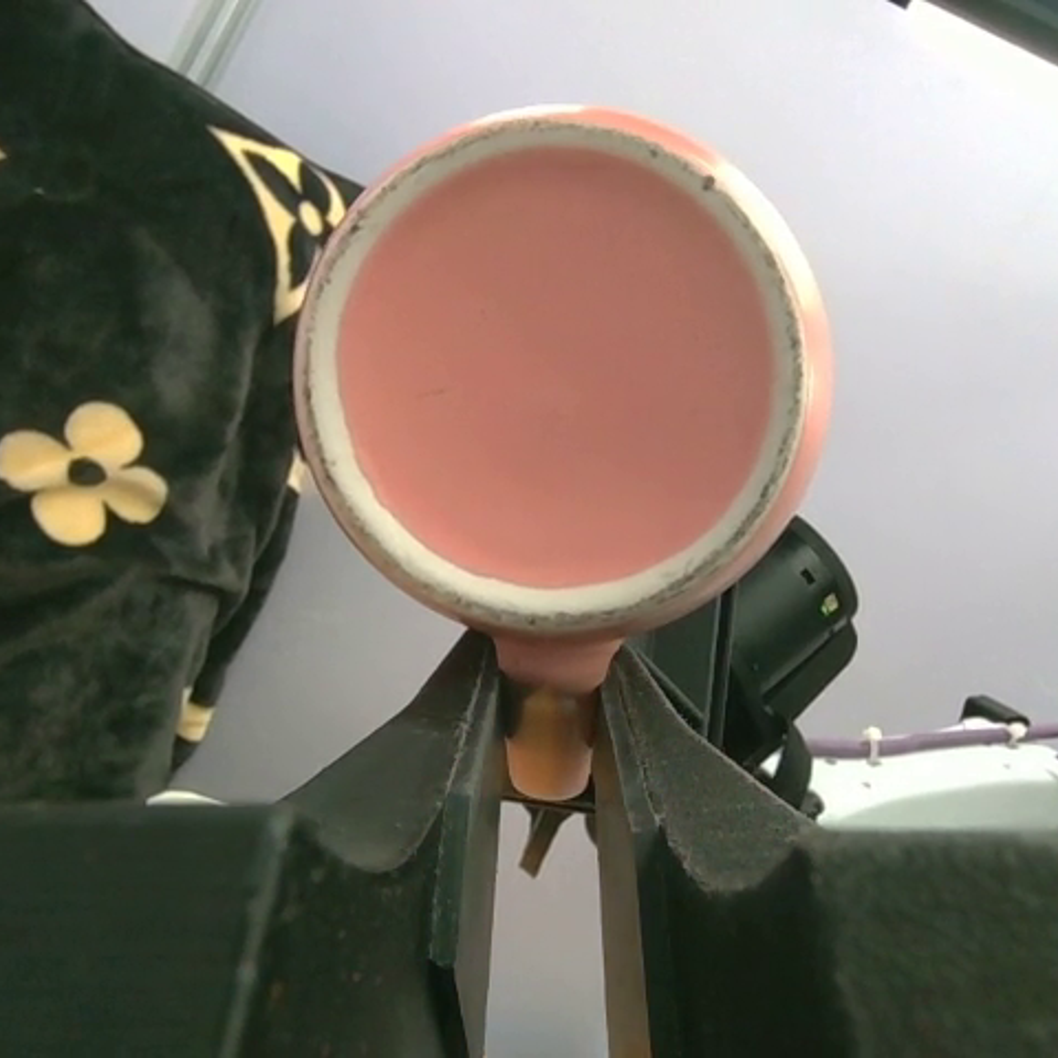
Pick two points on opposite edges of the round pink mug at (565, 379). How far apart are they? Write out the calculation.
True size ≈ 6.0 cm
Endpoints: (414, 153), (711, 596)
Size in the image = √((711 − 414)² + (596 − 153)²) = 533 px
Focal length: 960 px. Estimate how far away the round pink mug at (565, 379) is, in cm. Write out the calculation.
Distance from the camera = focal length × true size ÷ size in the image = 960 × 6.0 ÷ 533 = 10.8 cm
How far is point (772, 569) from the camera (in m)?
0.33
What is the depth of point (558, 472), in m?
0.11
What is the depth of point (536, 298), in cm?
10.6
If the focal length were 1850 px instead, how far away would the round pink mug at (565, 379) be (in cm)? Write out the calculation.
Distance from the camera = focal length × true size ÷ size in the image = 1850 × 6.0 ÷ 533 = 20.8 cm
